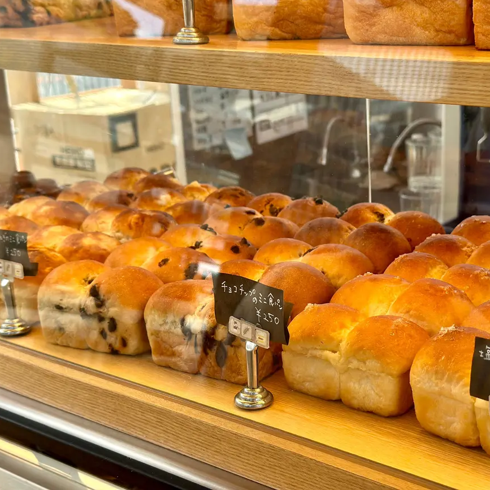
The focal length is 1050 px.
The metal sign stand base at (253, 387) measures 2.7 centimeters across.
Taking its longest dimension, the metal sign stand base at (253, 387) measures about 5.4 centimeters.
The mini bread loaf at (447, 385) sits 74.9 centimeters from the camera.
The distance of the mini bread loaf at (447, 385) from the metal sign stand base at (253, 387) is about 16.7 centimeters.
